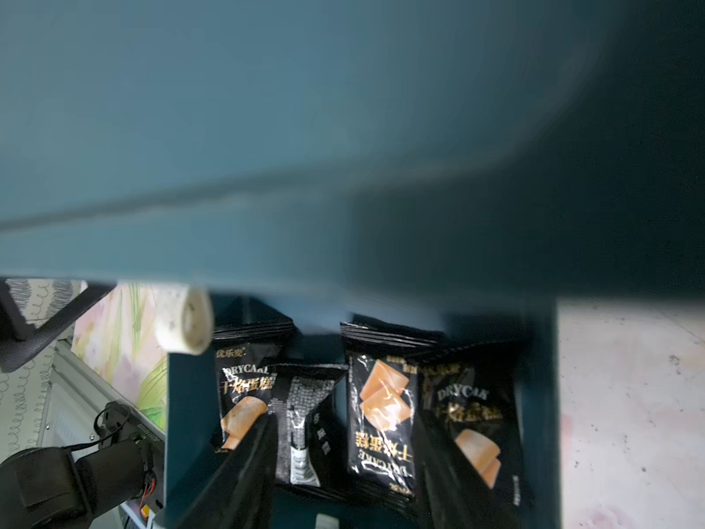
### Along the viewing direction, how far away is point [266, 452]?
approx. 8.0 centimeters

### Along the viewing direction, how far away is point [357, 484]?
approx. 16.0 centimeters

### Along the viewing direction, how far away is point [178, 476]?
approx. 17.1 centimeters

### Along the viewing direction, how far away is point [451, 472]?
approx. 7.2 centimeters

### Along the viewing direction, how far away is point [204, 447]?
approx. 18.4 centimeters

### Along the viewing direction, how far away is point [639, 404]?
approx. 18.3 centimeters

